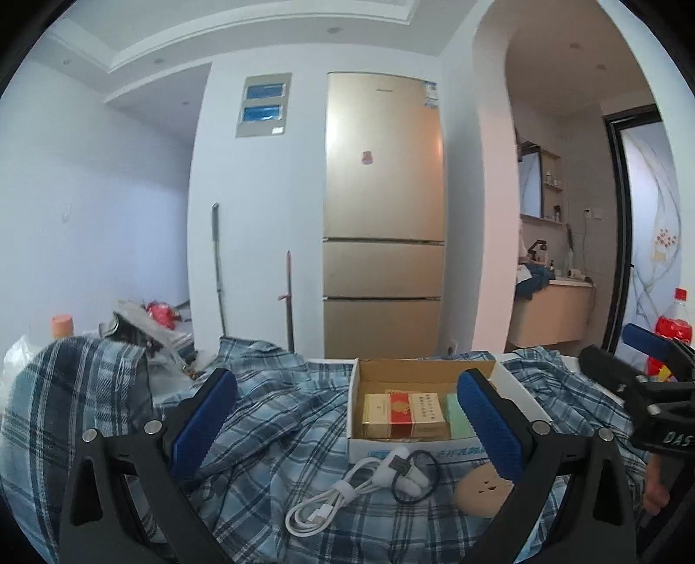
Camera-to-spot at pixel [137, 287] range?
about 2.38 m
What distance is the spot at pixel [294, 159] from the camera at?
about 1.49 m
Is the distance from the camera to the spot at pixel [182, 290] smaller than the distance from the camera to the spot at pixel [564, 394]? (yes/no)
no
